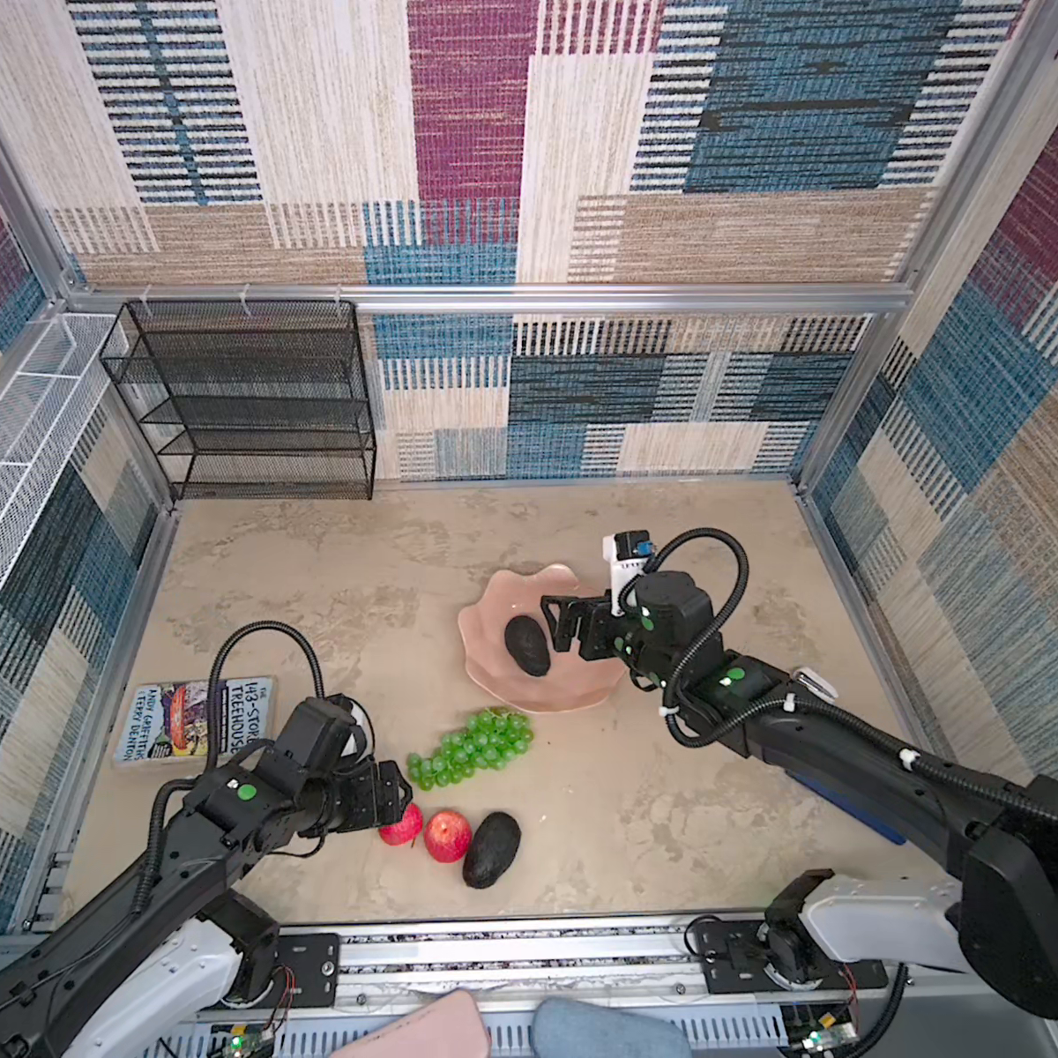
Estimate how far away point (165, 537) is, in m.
1.21
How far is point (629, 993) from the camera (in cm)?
74.1
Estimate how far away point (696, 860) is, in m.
0.82
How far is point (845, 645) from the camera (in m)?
1.02
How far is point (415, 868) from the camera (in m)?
0.82
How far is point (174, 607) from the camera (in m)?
1.08
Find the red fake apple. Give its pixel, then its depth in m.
(448, 835), 0.795 m
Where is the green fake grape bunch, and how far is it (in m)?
(488, 740), 0.863 m
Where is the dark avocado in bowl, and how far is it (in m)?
(525, 639), 0.948 m
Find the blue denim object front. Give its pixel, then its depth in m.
(562, 1020), 0.694 m
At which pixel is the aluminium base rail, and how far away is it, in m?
(736, 968), 0.744 m
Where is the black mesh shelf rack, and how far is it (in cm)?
(232, 406), 113.8 cm
